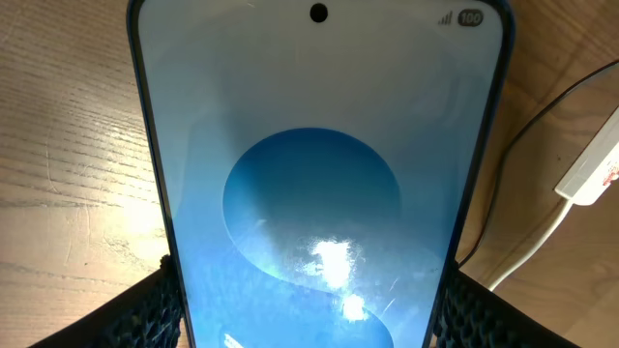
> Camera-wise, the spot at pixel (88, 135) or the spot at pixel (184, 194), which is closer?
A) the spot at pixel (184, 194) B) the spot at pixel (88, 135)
A) the spot at pixel (184, 194)
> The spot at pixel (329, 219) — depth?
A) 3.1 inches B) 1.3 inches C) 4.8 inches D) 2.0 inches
A) 3.1 inches
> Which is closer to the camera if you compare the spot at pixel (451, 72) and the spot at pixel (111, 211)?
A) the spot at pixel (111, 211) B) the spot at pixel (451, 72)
B) the spot at pixel (451, 72)
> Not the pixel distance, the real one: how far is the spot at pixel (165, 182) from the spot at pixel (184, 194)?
0.2 inches
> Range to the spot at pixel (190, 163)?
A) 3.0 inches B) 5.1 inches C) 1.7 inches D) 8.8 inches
A) 3.0 inches
